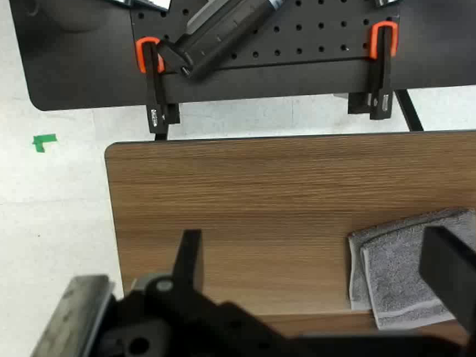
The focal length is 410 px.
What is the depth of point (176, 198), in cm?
57.4
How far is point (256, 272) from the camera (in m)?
0.631
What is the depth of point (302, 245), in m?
0.616
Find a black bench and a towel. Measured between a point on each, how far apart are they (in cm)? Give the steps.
Black bench: at (273, 82), depth ≈ 47.5 cm
Towel: at (397, 264), depth ≈ 59.8 cm
Offset across the image ≈ 30.2 cm
Depth offset = 59.8 - 47.5 = 12.3 cm
Straight-line distance = √(offset across the image² + depth offset²) = √(30.2² + 12.3²) = 32.6 cm
